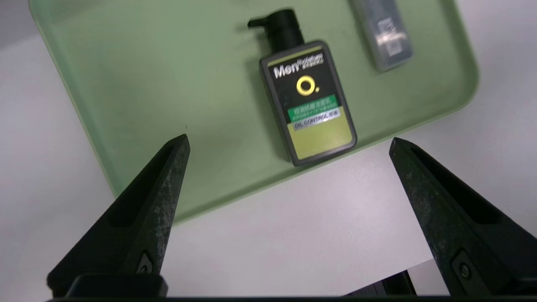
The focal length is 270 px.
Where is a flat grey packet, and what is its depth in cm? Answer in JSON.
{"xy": [384, 37], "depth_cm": 25.6}
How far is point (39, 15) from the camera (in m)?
0.255
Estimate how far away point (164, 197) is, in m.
0.092
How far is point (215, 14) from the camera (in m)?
0.265
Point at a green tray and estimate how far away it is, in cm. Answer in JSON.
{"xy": [125, 83], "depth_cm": 26.6}
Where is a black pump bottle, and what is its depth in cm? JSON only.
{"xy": [308, 99], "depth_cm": 23.6}
